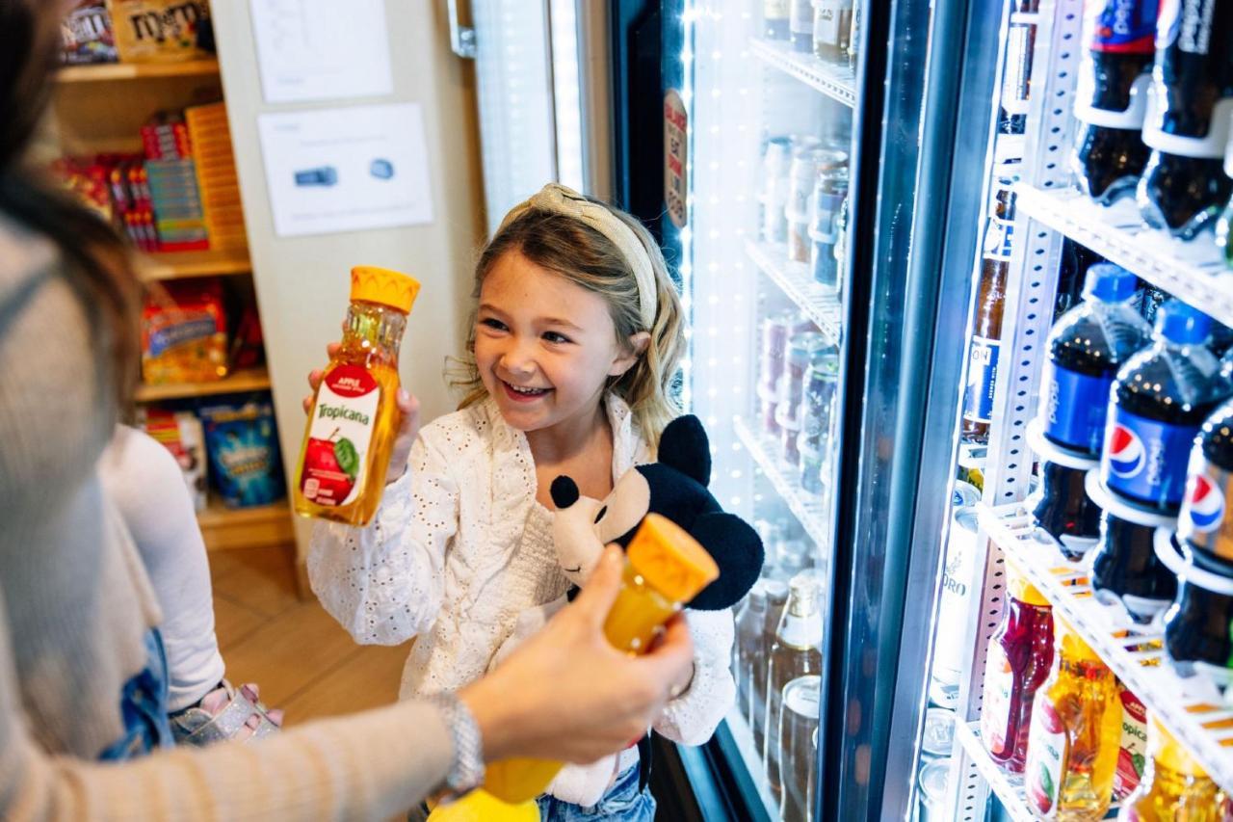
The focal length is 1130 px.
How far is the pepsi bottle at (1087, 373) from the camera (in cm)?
115.0
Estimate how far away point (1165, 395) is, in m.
1.046
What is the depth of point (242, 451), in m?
3.363
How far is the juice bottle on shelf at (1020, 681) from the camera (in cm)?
136.4
